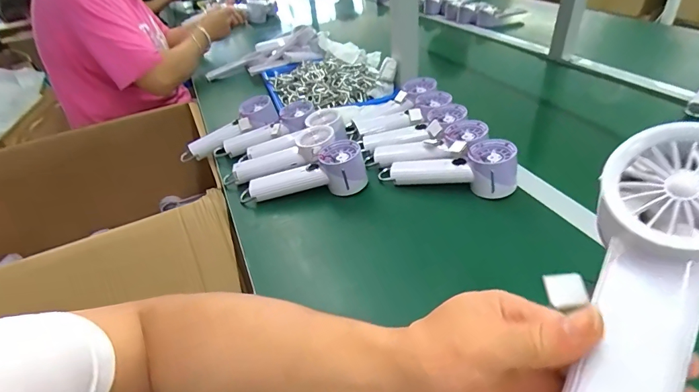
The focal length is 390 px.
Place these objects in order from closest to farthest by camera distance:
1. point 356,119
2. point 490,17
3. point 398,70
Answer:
point 356,119
point 398,70
point 490,17

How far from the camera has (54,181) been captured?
94.6cm

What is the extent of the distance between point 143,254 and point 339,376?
49.4cm

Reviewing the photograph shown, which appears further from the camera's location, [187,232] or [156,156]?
[156,156]

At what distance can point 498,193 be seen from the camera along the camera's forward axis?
0.538 meters

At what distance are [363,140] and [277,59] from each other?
0.564 metres

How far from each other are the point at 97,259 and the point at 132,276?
59 mm

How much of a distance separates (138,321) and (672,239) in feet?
1.243

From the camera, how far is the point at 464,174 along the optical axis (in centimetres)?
55.3

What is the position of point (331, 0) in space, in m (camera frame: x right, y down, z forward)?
(-0.112, -1.191, 2.358)

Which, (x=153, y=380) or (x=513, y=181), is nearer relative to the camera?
(x=153, y=380)

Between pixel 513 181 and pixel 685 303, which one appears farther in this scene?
pixel 513 181

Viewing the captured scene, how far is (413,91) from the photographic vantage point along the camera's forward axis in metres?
0.737

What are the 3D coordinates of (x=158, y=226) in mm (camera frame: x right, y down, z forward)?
(-304, 49, 617)

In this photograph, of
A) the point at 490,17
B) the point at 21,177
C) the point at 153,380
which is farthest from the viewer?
the point at 490,17

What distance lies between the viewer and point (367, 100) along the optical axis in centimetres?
79.6

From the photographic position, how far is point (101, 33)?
0.898m

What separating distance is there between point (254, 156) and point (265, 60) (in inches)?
21.43

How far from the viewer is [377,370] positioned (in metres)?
0.238

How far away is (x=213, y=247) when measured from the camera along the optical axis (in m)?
0.658

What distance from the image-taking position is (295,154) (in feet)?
2.013

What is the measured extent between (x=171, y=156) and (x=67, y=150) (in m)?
0.224

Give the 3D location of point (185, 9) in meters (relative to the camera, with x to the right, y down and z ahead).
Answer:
(-0.748, -0.848, 1.764)
